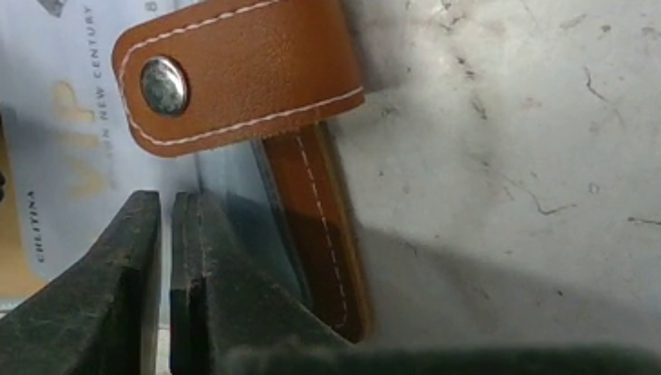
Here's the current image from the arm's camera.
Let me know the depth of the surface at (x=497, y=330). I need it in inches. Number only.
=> 5.0
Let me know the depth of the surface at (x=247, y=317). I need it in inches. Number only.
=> 3.4
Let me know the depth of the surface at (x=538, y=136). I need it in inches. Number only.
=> 4.4
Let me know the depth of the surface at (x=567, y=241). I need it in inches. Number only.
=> 4.5
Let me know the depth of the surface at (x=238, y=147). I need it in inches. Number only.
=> 5.4
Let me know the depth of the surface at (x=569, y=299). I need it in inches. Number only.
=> 4.7
